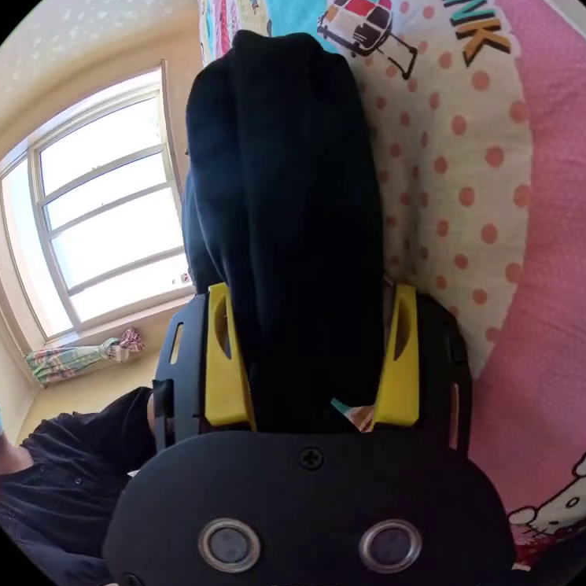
The scene depth at the spot at (175, 141) is 107.5 centimetres.
Checking the spot at (317, 475) against the spot at (184, 272), the farther from the camera turns out to be the spot at (184, 272).
When the spot at (116, 274) and the spot at (144, 141) are compared by distance to the camera, the closer is the spot at (144, 141).
The depth gap between the spot at (340, 462) and the farther spot at (142, 282) is 148.6 centimetres.
